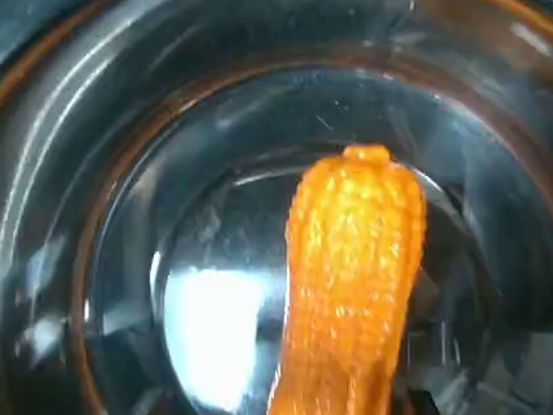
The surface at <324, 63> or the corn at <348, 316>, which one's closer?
corn at <348, 316>
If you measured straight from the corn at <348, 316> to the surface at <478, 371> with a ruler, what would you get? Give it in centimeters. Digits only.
6.8
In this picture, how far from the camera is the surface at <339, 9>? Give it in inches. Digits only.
7.0
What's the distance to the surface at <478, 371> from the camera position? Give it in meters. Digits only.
0.189
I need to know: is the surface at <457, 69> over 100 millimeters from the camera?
Yes.
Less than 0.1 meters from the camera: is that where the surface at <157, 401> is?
No.
